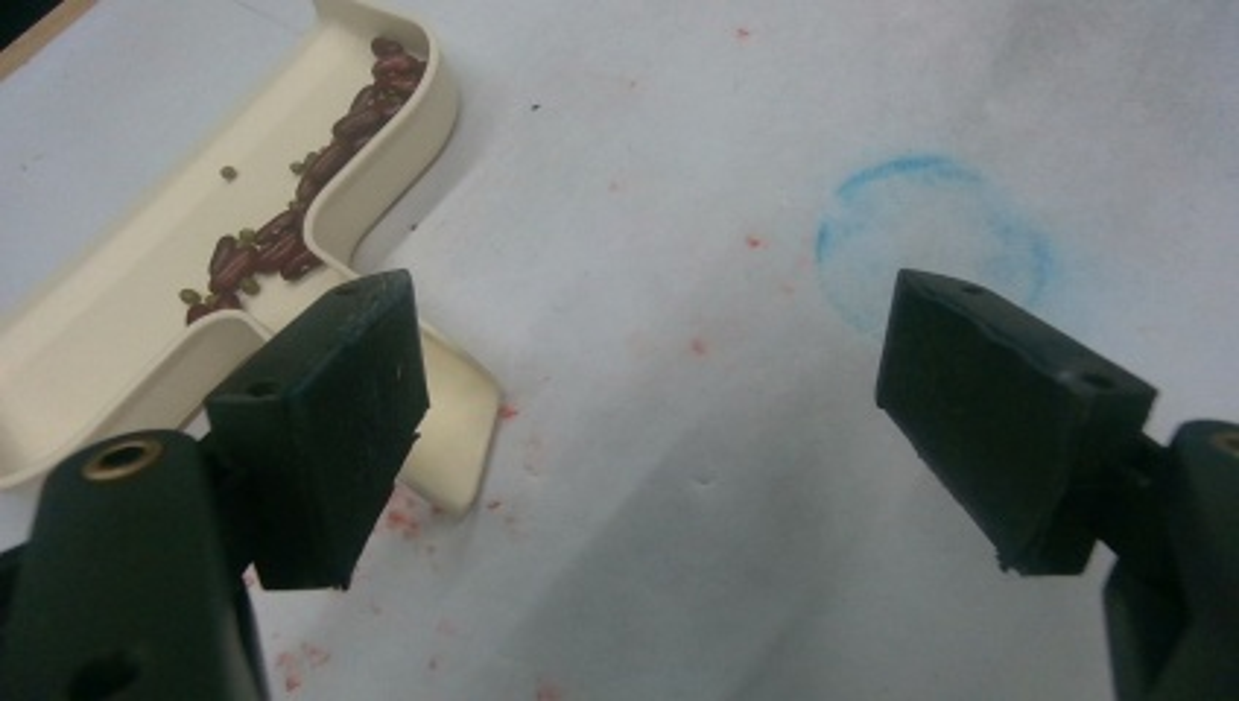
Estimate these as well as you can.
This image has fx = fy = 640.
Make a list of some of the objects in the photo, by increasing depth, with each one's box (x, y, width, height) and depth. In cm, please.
brown bean: [281, 248, 40, 32]; 18.3 cm
brown bean: [254, 234, 50, 41]; 18.5 cm
brown bean: [207, 245, 50, 50]; 18.7 cm
brown bean: [304, 140, 50, 44]; 19.4 cm
cream plastic tray: [0, 0, 500, 514]; 19.6 cm
brown bean: [333, 108, 50, 32]; 19.6 cm
brown bean: [377, 93, 26, 30]; 19.6 cm
brown bean: [377, 76, 44, 20]; 19.6 cm
brown bean: [371, 53, 53, 26]; 20.1 cm

